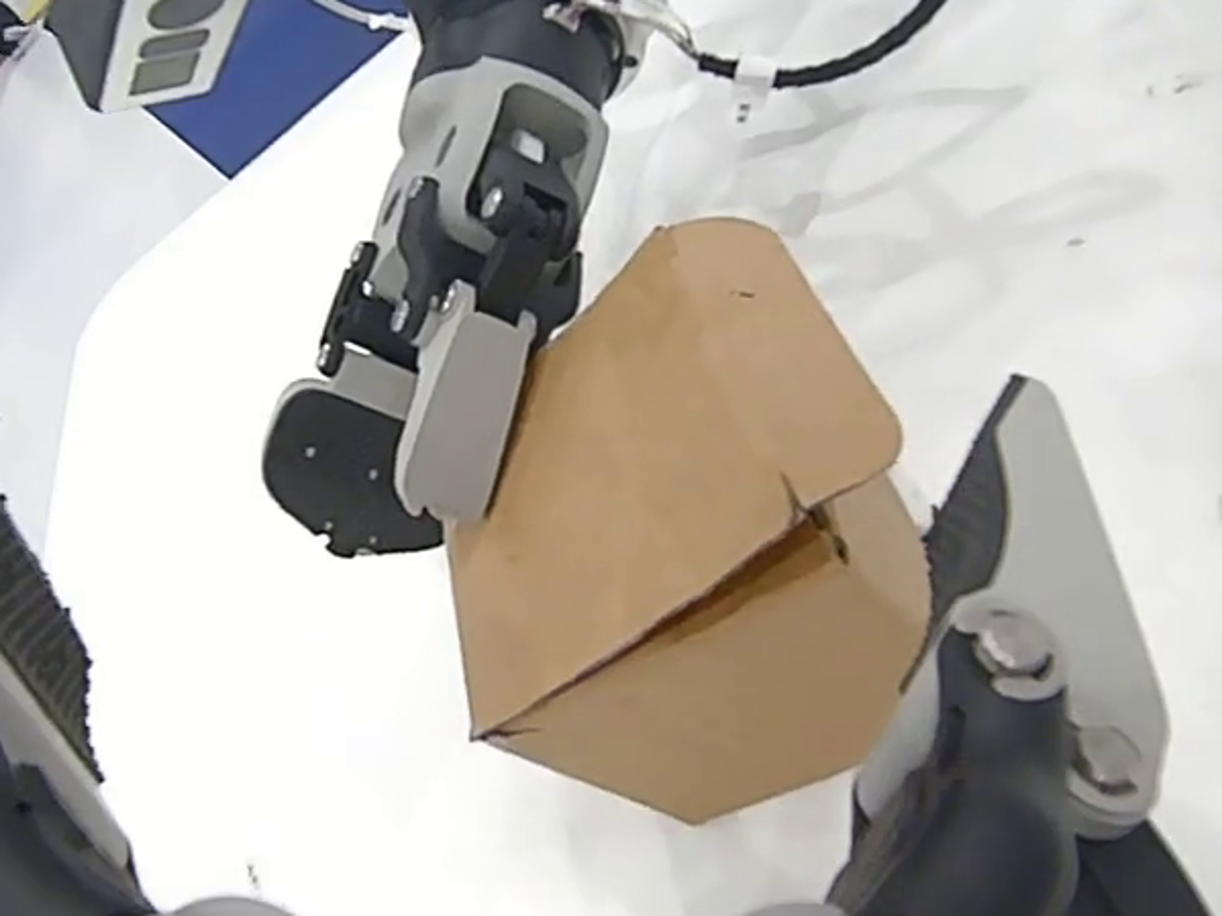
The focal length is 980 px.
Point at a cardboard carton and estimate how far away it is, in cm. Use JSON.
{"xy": [692, 596], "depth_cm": 16.2}
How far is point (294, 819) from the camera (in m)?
0.309
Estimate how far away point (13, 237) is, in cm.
343.9
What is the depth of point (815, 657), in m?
0.178
